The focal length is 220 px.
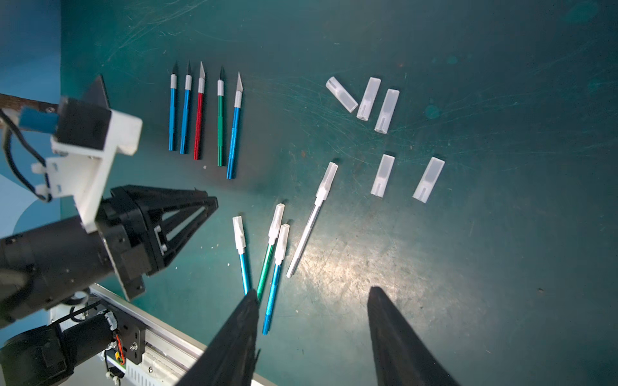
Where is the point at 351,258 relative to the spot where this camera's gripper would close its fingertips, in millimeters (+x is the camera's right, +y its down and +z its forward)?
(46, 29, 146)

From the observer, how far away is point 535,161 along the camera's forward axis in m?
0.178

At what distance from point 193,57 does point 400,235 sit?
37.2 cm

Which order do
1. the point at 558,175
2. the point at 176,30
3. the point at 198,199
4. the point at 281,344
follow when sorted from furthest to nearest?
the point at 176,30 > the point at 281,344 > the point at 198,199 > the point at 558,175

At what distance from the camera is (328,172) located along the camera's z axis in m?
0.245

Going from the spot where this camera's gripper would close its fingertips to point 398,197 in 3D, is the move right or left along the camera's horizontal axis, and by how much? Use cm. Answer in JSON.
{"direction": "right", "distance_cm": 9.0}

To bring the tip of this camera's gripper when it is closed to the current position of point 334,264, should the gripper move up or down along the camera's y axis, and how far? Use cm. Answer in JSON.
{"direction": "down", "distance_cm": 3.8}

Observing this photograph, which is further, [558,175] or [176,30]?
[176,30]

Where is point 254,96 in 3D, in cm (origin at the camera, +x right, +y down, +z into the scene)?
(-7.3, -10.5, 28.9)

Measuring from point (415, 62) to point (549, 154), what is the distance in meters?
0.132

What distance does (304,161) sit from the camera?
26.2 cm

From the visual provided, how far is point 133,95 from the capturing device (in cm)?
39.8

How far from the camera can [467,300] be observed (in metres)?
0.199

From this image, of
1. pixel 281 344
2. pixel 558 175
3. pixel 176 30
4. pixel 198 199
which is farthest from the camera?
pixel 176 30

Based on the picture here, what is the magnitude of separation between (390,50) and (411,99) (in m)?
0.052

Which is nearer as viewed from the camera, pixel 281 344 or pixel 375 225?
pixel 375 225

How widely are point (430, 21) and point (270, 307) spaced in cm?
34.7

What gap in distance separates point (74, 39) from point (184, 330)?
2.071ft

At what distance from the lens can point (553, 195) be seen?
0.572ft

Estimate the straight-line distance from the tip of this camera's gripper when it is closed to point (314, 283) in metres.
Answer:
0.177

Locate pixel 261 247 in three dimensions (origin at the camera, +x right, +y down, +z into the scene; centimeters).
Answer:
(-6.3, 8.2, 29.0)

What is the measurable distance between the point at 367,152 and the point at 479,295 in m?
0.159

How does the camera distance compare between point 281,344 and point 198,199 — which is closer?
point 198,199

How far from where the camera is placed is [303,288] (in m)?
0.266

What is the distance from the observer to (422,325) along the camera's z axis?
215mm

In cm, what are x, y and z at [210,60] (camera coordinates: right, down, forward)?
(-14.6, -16.6, 32.0)

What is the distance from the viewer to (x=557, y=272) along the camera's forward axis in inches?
6.87
